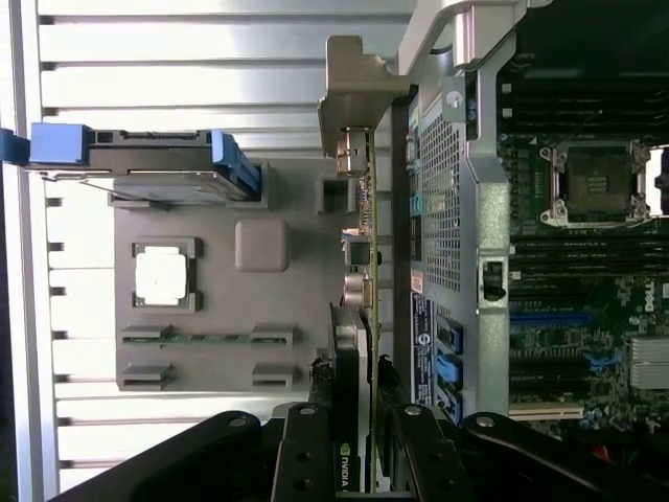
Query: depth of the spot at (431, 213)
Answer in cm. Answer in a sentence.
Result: The distance between the lens and the spot at (431, 213) is 29.5 cm.
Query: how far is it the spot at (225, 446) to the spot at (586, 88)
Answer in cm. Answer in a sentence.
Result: The spot at (225, 446) and the spot at (586, 88) are 40.4 cm apart.
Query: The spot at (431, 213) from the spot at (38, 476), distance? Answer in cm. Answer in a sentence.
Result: The segment joining the spot at (431, 213) and the spot at (38, 476) has a length of 42.2 cm.
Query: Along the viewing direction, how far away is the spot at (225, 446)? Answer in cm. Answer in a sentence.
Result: The distance from the camera to the spot at (225, 446) is 9.2 cm.
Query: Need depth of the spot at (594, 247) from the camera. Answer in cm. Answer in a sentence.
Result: The range from the camera to the spot at (594, 247) is 35.9 cm.
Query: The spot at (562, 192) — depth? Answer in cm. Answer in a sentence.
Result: The spot at (562, 192) lies at roughly 35.7 cm from the camera.
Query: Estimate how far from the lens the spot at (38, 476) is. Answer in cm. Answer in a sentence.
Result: From the lens, the spot at (38, 476) is about 37.6 cm away.
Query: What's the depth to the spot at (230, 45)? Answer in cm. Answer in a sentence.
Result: By my estimate, the spot at (230, 45) is 36.3 cm from the camera.
